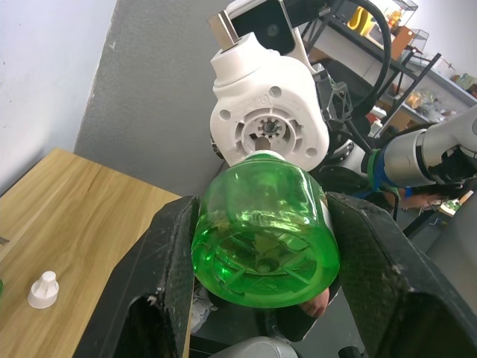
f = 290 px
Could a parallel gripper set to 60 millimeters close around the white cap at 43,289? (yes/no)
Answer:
yes
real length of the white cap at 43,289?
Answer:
approximately 42 millimeters
